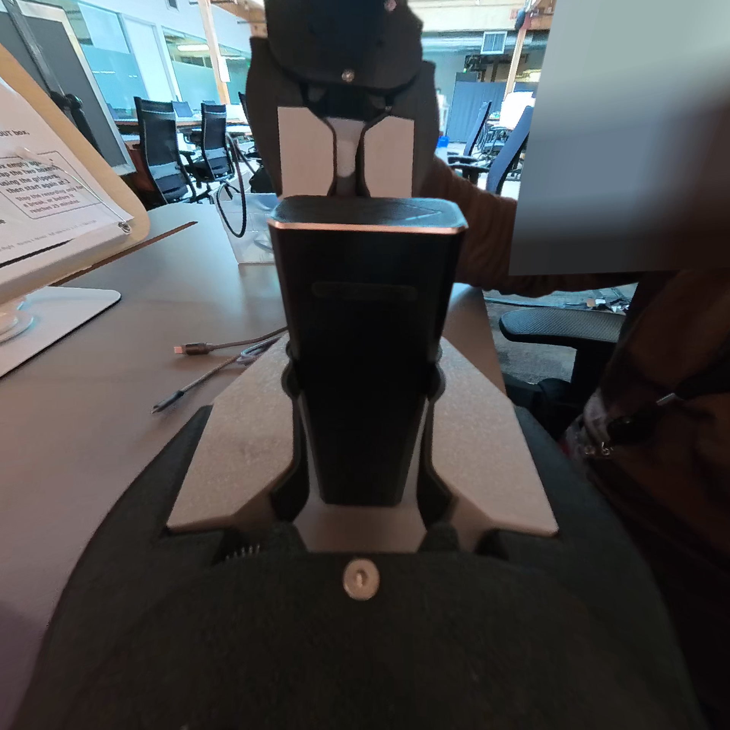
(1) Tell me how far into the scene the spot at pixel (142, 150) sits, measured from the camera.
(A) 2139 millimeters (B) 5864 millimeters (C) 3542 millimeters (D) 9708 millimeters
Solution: (A) 2139 millimeters
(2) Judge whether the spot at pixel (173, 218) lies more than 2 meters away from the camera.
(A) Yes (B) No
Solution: (B) No
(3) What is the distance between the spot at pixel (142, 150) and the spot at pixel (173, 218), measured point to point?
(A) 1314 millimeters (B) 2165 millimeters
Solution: (B) 2165 millimeters
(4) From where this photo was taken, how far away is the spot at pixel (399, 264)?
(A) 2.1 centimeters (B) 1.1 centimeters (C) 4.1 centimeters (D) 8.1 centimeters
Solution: (D) 8.1 centimeters
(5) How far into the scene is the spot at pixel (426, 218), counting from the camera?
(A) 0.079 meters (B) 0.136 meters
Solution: (A) 0.079 meters
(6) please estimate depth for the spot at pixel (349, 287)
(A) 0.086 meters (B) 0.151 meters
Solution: (A) 0.086 meters
